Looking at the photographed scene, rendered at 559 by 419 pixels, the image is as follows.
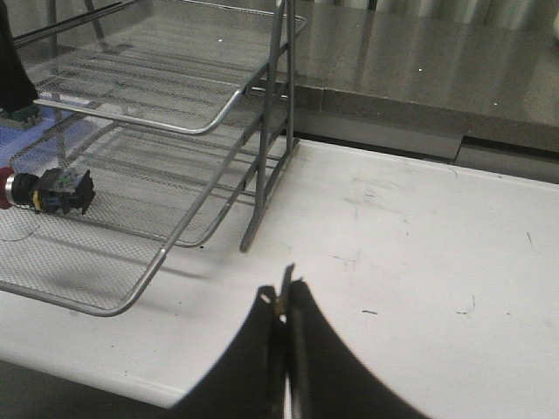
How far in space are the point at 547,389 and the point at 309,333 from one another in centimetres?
40.5

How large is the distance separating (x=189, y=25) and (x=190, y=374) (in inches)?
20.17

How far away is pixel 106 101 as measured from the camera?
433 millimetres

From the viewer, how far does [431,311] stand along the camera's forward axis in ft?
1.465

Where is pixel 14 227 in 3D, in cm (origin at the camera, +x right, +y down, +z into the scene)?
(-30.4, 3.2, 50.3)

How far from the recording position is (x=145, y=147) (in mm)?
658

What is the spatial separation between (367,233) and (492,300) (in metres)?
0.155

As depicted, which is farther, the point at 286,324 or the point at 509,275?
the point at 509,275

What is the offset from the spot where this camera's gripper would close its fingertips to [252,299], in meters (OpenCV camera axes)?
(-0.028, 0.071, 0.326)

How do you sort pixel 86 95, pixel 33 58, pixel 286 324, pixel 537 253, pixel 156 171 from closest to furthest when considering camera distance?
pixel 286 324, pixel 86 95, pixel 33 58, pixel 537 253, pixel 156 171

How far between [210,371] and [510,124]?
671 millimetres

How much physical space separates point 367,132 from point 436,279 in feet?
0.970

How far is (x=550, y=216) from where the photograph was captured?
60.2 centimetres

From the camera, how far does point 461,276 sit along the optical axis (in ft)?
1.615

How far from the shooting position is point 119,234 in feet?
1.664

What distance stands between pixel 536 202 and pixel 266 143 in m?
0.412

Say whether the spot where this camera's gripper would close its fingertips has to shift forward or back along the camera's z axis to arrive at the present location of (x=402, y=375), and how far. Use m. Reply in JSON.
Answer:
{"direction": "forward", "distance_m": 0.268}

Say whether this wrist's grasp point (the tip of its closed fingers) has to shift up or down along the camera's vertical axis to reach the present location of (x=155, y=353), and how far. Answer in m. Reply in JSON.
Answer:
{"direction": "down", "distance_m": 0.104}

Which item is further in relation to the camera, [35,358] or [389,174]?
[389,174]

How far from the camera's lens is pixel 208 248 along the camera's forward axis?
1.637 ft

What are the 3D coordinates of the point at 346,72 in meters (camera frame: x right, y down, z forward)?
(0.119, -0.219, 0.740)

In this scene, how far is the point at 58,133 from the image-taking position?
0.550 meters

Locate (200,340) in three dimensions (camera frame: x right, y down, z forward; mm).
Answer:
(-71, 130, 398)

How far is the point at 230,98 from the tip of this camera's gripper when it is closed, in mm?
314

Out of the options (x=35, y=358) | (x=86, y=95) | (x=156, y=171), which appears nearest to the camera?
(x=35, y=358)

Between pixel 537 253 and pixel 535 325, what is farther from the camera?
pixel 537 253

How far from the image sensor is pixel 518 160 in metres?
0.668
